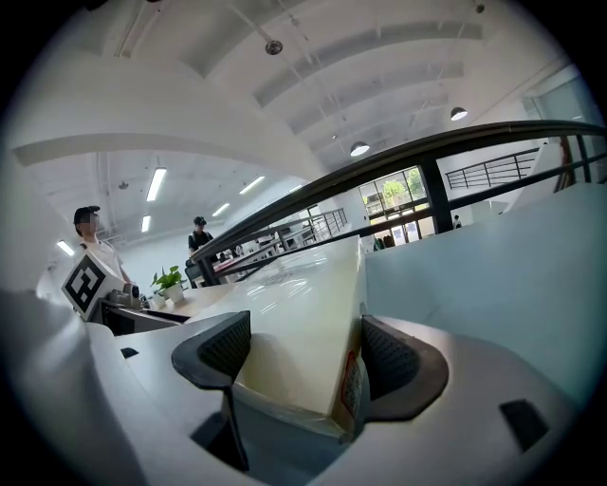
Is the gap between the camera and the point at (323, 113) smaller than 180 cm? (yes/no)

no

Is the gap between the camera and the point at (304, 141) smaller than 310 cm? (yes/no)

no

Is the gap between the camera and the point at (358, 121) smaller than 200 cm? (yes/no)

no

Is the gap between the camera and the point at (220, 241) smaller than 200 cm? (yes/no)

yes

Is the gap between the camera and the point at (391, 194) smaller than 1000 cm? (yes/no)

yes

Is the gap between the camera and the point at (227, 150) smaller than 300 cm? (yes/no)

yes

